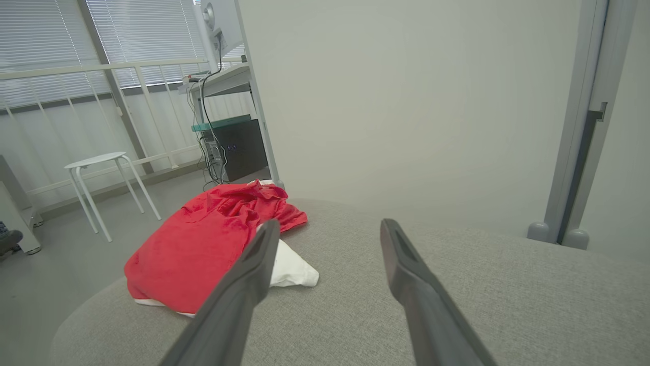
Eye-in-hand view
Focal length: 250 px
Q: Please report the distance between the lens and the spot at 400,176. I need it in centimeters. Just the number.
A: 75.9
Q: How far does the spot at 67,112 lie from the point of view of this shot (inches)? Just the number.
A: 77.2
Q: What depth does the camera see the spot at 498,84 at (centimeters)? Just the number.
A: 51.7
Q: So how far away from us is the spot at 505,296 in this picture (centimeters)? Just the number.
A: 23.6
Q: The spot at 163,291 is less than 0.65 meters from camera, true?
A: Yes
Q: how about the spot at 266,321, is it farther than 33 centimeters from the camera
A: No
